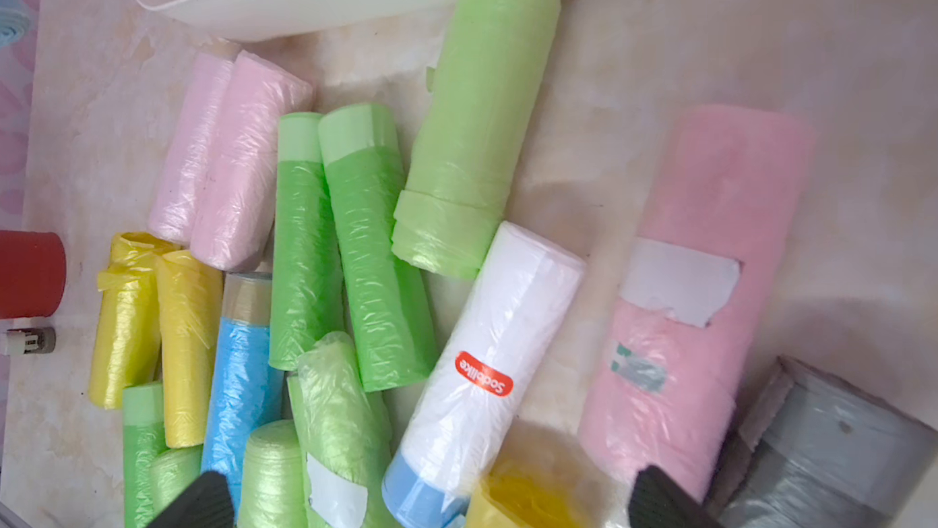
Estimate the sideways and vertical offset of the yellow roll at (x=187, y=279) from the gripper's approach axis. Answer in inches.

6.6 inches left, then 3.2 inches down

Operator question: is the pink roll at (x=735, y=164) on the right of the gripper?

yes

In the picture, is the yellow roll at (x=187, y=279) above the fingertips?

yes

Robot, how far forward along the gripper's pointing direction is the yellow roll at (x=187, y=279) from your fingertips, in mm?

212 millimeters

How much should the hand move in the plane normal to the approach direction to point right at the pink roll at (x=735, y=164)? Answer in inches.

4.1 inches right, then 1.6 inches up

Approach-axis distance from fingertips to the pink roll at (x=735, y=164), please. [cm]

8.4 centimeters

